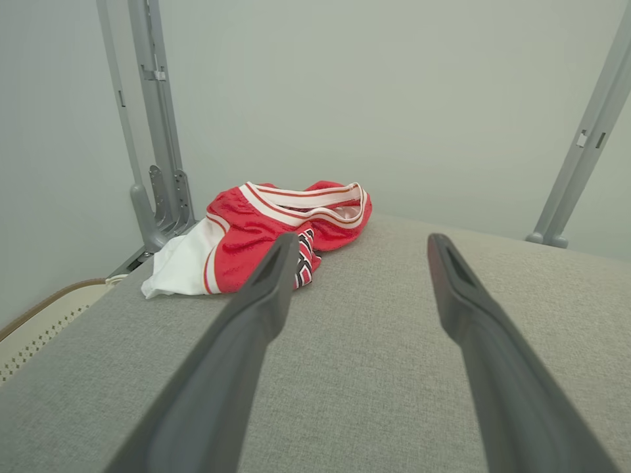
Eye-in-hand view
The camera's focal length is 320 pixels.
Does pixel (286, 167) lie beyond 120 centimeters of the camera?
Answer: No.
Looking at this photo, is pixel (139, 218) or pixel (22, 281) farther from where the picture was taken? Answer in a sentence.
Answer: The farther one is pixel (139, 218).
From where this photo was taken, how far away is pixel (108, 209)? Tell me briefly.
Answer: About 70.1 centimeters.
How far does the camera sit from pixel (183, 264)? Tell me briefly.
Answer: Looks like 34.1 centimeters.
What is the distance between the camera and pixel (287, 449)? Answer in a sentence.
Answer: That's 21.9 centimeters.
how far between pixel (287, 449) and pixel (286, 167)
Tell me briefly.
Answer: Roughly 66.7 centimeters.
I'm wondering how far pixel (22, 281) is from pixel (183, 264). Answer in a sentence.
Answer: I get 40.2 centimeters.
How far is it from pixel (355, 233) over to pixel (139, 218)? Tell me briefly.
Answer: Straight line: 60.5 centimeters.
